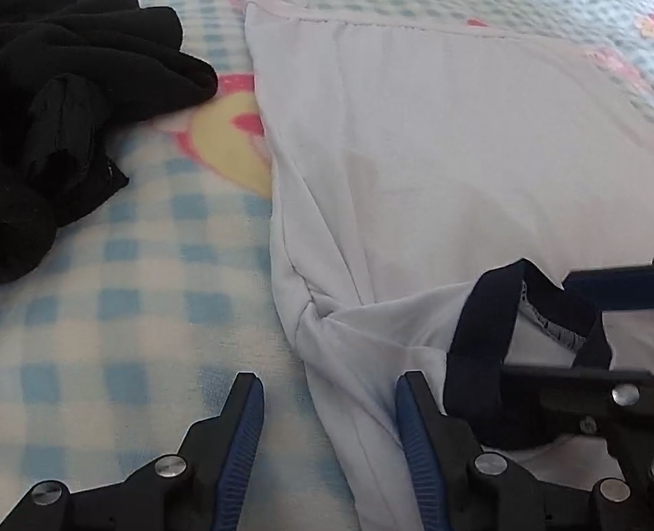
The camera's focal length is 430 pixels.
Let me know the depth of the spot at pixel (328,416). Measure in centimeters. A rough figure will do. Approximately 11 centimeters.
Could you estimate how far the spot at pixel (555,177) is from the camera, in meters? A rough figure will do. Depth: 0.22 meters.
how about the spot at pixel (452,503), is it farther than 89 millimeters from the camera No
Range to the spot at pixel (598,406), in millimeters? 88 millimeters or so.
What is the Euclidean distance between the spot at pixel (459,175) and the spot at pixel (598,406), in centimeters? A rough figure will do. Around 14 centimeters, point to point.
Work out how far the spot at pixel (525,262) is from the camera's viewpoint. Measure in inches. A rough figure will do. Approximately 6 inches.
